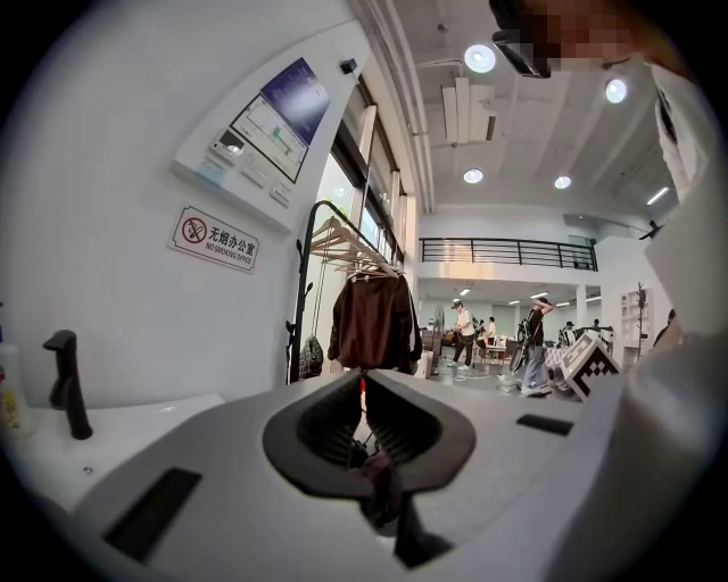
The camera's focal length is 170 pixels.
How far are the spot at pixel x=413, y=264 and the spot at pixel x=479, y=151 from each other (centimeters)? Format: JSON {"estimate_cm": 361.0}
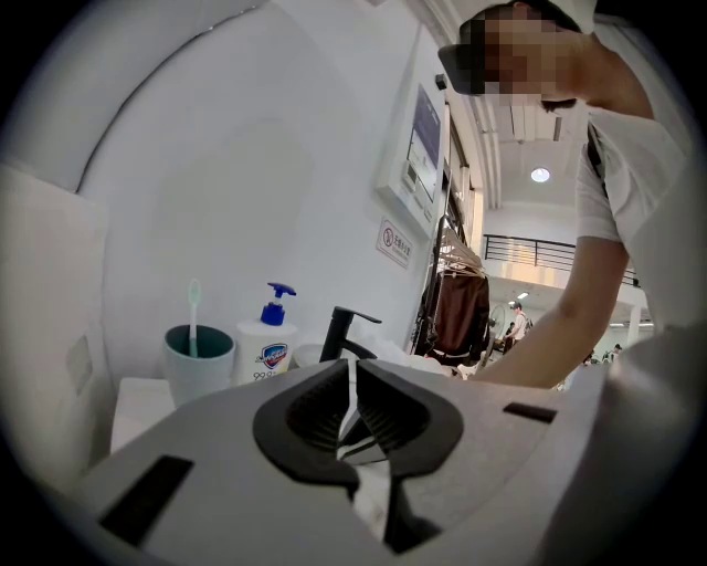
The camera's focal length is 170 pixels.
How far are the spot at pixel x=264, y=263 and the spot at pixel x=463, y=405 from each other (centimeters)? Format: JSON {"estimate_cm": 33.5}
